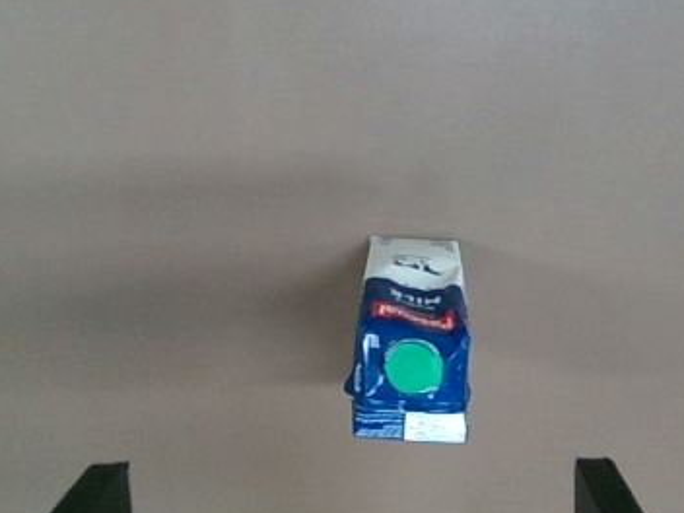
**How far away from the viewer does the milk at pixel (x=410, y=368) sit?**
Estimated at 46.0 centimeters.

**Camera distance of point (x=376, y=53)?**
Around 60.5 centimeters.

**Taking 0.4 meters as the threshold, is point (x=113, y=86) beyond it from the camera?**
Yes.

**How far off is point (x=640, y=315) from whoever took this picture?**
64.8 centimeters or so.

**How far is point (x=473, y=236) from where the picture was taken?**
About 64.0 centimeters from the camera.

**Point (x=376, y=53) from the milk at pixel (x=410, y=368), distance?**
~27.5 centimeters

